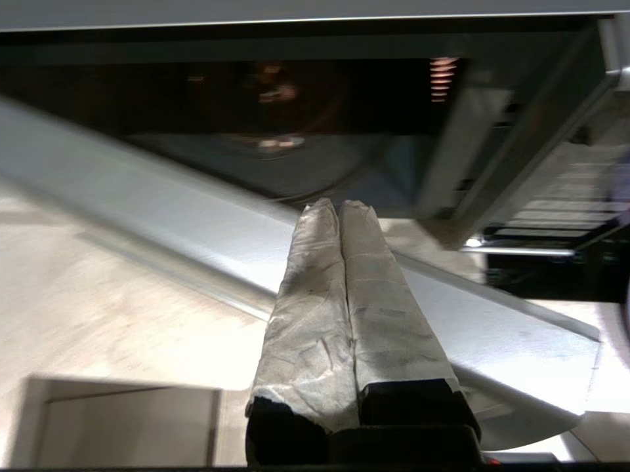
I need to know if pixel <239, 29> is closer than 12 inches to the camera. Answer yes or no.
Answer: Yes.
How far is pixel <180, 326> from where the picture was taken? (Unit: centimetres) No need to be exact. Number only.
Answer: 44
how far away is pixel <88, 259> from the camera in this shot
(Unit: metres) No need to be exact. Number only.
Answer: 0.47
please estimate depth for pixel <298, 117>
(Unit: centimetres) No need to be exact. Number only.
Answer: 47
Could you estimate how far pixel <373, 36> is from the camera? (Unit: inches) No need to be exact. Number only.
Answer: 9
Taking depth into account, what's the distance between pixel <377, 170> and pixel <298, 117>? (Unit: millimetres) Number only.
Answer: 103
